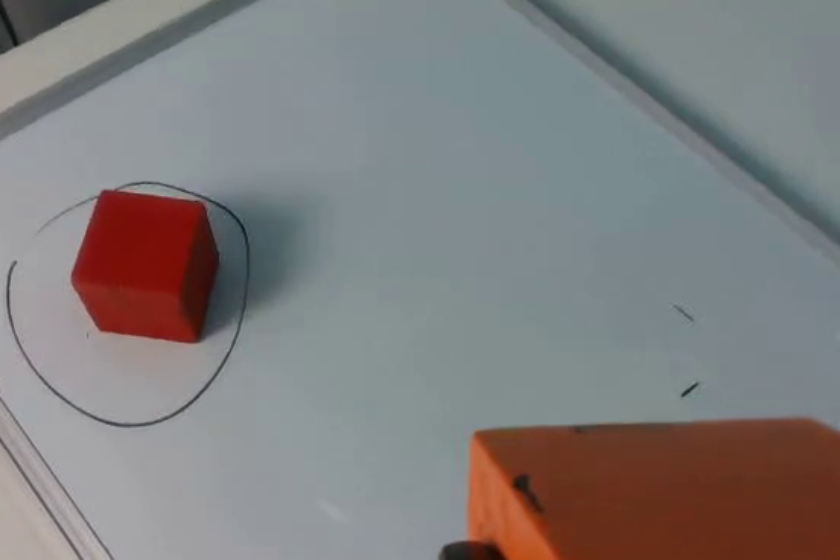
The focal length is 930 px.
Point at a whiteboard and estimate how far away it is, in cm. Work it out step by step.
Location: (490, 247)
Edge pixels: (71, 497), (661, 126)
Span in pixels = sqrt((661 - 71)**2 + (497 - 126)**2) = 697 px
Actual span ~ 36.4 cm
Distance = focal length * actual span / span in pixels = 930 * 36.4 / 697 = 48.6 cm
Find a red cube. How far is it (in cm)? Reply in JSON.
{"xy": [145, 270], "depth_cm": 41.2}
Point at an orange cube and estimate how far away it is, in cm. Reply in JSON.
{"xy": [673, 551], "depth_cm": 10.0}
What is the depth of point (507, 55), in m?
0.546
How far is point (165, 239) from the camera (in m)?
0.418
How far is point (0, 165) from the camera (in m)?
0.511
